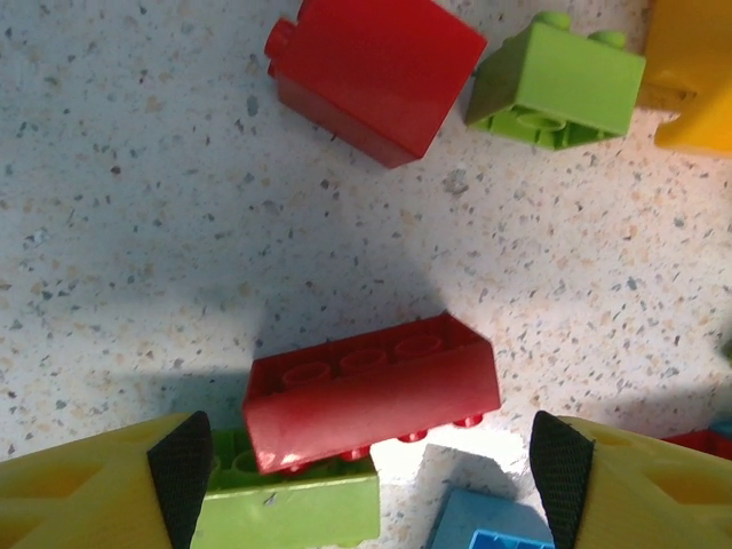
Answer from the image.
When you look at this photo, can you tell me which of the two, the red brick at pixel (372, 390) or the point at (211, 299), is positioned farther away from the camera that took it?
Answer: The point at (211, 299).
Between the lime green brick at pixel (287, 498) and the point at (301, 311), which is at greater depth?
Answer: The point at (301, 311).
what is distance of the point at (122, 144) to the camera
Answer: Around 0.120 m.
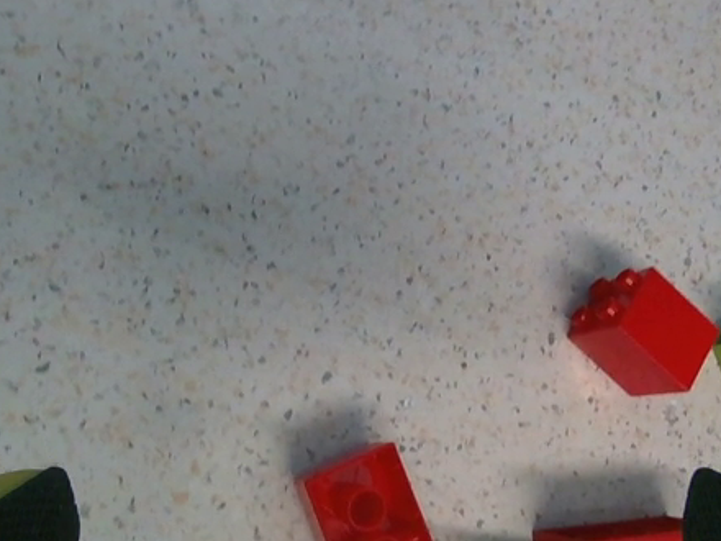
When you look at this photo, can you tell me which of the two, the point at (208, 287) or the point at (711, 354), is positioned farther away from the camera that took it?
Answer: The point at (711, 354).
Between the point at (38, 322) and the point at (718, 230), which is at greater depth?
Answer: The point at (718, 230).
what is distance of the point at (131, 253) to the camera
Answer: Around 0.217 m.
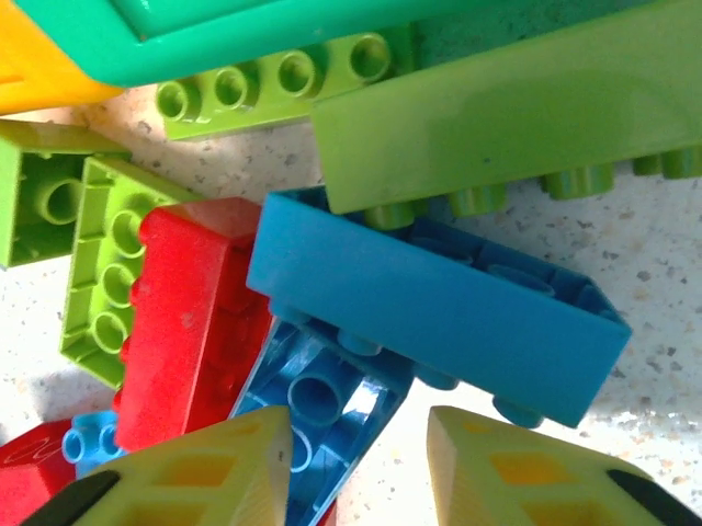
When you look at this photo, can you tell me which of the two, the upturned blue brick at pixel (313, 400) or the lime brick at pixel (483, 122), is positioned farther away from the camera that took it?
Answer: The upturned blue brick.
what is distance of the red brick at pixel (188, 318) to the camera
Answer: Around 0.090 m.
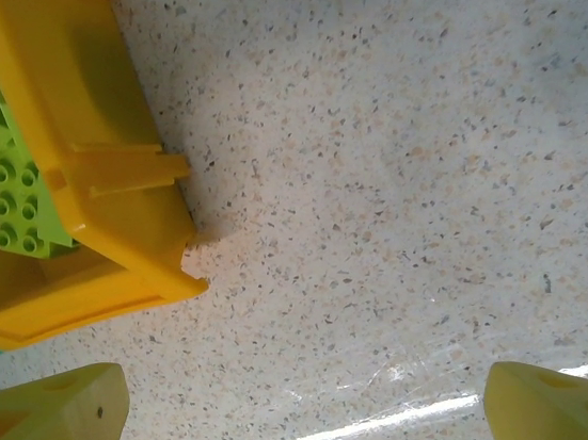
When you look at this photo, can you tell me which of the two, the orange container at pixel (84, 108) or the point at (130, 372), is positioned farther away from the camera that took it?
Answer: The point at (130, 372).
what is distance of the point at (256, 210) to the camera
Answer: Around 0.194 m.
